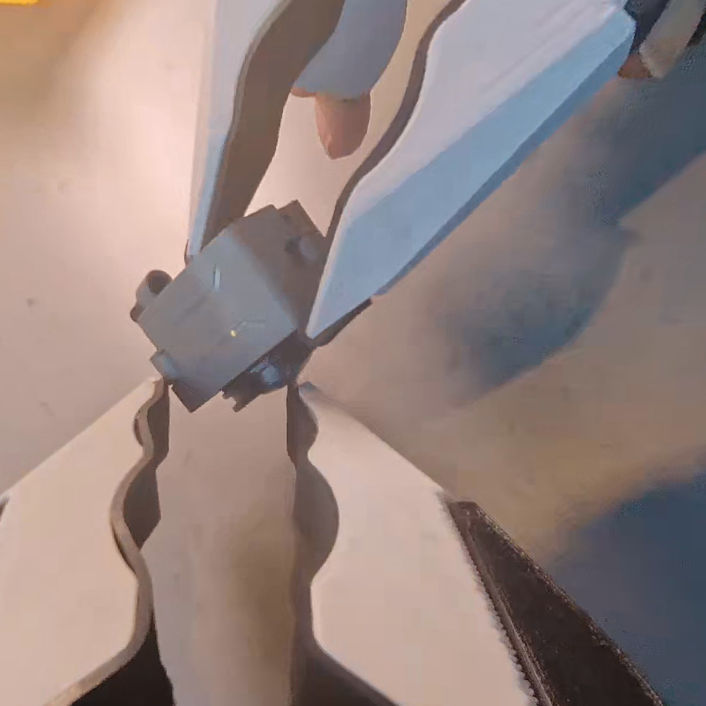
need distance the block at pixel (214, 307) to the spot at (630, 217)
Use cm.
Around 12.3 cm
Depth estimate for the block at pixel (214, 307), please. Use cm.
Around 12.0 cm
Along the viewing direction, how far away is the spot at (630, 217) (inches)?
Around 7.3 in
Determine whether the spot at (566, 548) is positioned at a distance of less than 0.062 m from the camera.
No
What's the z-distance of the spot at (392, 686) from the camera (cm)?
Around 6.5 cm
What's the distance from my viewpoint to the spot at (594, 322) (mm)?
Around 172 mm
